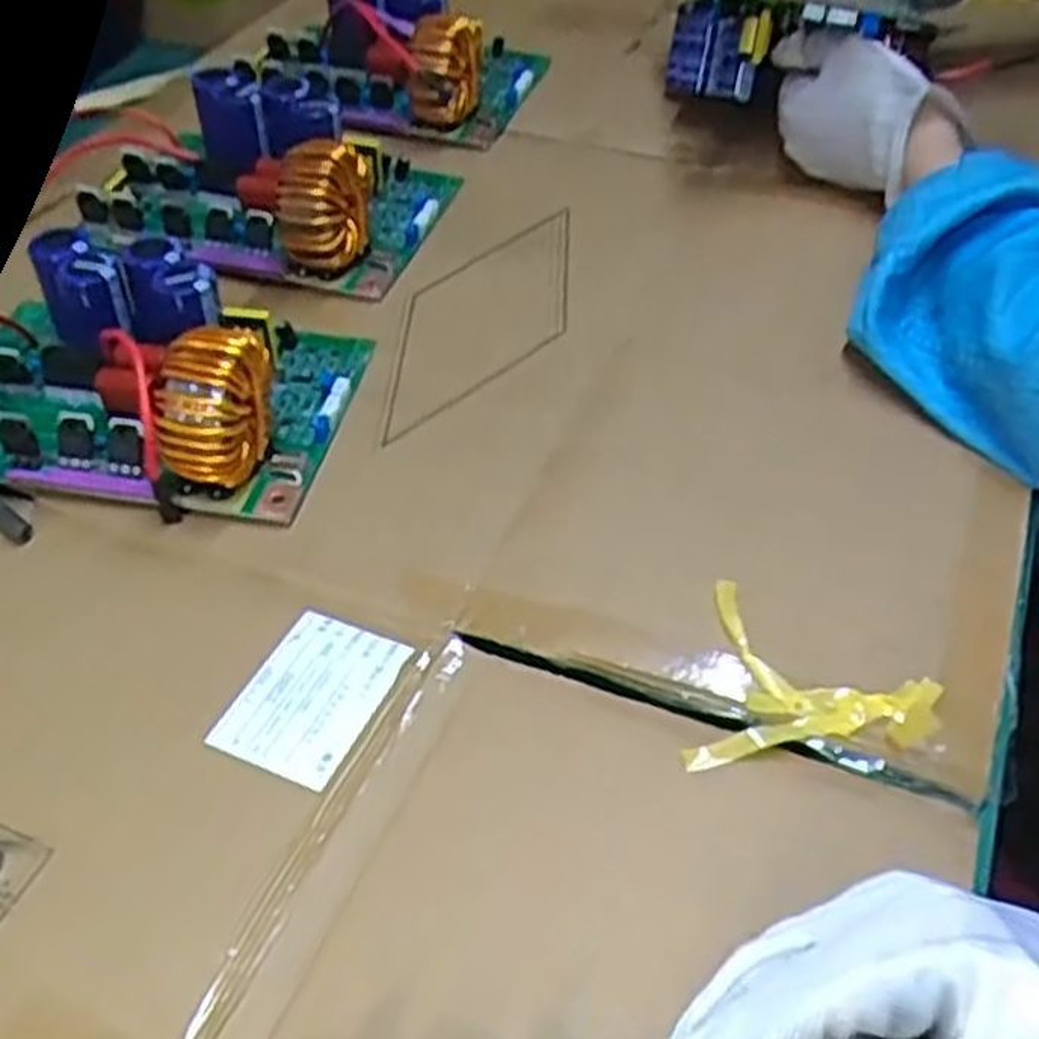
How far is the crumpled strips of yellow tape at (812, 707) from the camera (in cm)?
40.5
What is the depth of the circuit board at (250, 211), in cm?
64.0
